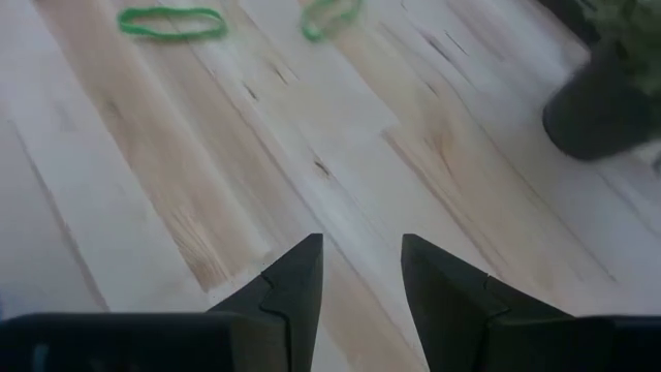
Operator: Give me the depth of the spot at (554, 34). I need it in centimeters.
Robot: Approx. 32.4 cm.
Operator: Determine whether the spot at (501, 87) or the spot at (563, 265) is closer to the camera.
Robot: The spot at (563, 265).
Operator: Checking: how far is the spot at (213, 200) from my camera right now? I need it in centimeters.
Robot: Approx. 20.9 cm.
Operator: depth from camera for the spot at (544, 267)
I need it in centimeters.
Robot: Approx. 22.9 cm.
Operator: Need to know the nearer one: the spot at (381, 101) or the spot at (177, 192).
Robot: The spot at (177, 192).
